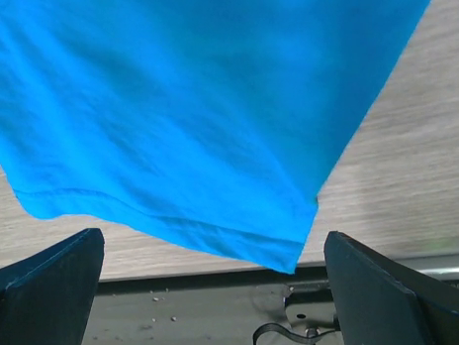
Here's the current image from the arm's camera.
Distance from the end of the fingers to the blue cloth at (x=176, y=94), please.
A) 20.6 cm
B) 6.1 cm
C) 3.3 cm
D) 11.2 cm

B

